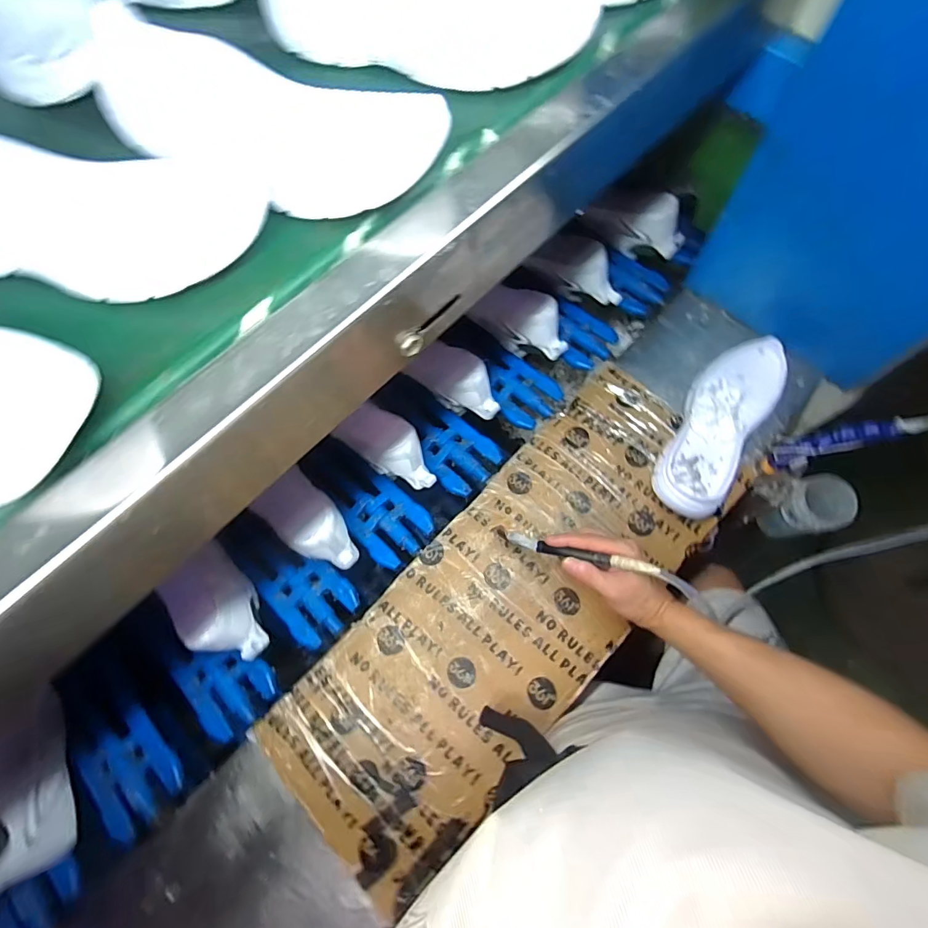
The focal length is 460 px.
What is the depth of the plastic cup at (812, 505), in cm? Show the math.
Edge pixels: (755, 514), (858, 511)
Real size ≈ 15.2 cm
Size in the image = √((858 - 755)² + (514 - 511)²) = 103 px
Distance from the camera = focal length × real size / size in the image = 460 × 15.2 / 103 = 67.9 cm
